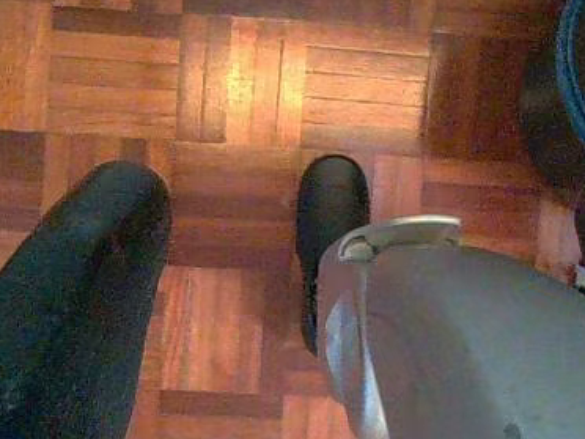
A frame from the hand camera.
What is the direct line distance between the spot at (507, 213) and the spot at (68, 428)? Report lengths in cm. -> 62.3 cm or so.
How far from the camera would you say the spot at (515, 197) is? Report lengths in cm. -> Roughly 64.0 cm.
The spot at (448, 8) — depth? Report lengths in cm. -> Looks like 61.2 cm.
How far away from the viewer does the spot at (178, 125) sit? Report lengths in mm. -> About 625 mm.
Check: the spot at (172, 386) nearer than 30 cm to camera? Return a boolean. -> false
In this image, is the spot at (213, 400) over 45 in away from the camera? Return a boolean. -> false
